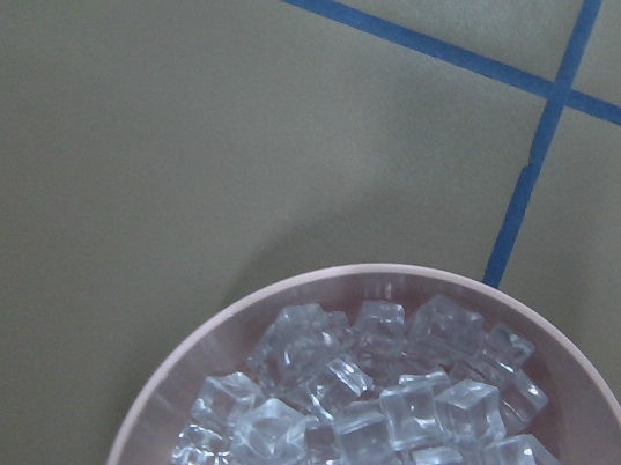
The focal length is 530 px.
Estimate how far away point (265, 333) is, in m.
0.228
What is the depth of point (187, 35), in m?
0.293
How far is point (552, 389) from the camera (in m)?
0.231
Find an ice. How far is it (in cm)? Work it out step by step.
Pixel: (407, 405)
Endpoints: (403, 384), (417, 447)
Size in the image = sqrt((417 - 403)^2 + (447 - 384)^2) = 65 px
Physical size ≈ 2.7 cm
Depth = focal length * physical size / size in the image = 530 * 2.7 / 65 = 22.0 cm
